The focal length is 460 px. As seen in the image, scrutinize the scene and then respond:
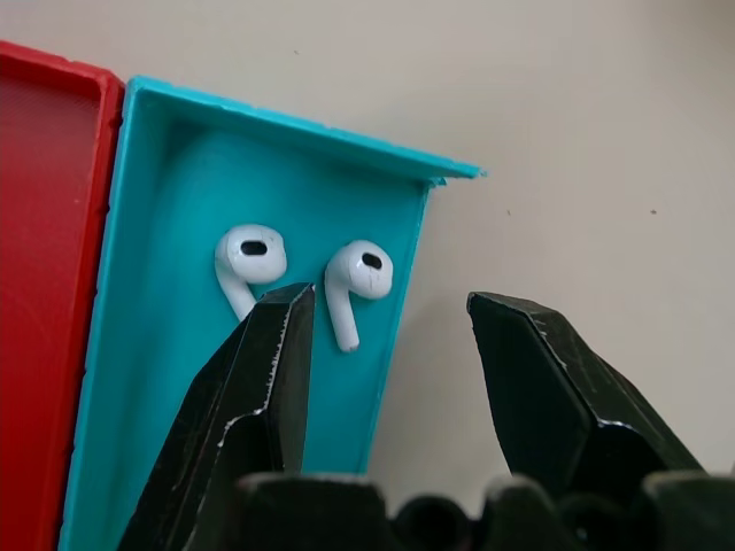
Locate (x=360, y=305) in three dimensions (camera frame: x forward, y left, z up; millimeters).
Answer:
(128, 0, -9)

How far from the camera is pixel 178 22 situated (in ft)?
0.357

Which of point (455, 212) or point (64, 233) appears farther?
point (455, 212)

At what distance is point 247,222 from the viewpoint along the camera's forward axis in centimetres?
11.8

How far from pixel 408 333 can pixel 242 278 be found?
1.95 inches

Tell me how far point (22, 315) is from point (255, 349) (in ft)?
0.238

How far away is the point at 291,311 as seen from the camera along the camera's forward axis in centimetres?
8.1

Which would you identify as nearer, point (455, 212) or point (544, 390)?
point (544, 390)

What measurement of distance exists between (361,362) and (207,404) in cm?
7.0

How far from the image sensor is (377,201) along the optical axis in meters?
0.125

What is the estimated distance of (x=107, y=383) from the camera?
9.9 centimetres

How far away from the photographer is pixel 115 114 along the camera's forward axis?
0.085 m

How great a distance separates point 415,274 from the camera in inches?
5.11

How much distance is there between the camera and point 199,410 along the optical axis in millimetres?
63

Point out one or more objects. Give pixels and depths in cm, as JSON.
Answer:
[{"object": "earbuds", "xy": [262, 263], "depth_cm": 11.2}, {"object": "blue tray", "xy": [173, 346], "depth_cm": 11.8}]

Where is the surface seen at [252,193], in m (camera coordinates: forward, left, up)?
(0.117, 0.028, 0.021)

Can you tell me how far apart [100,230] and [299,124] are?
0.145ft

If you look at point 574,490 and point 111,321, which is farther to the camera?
point 111,321
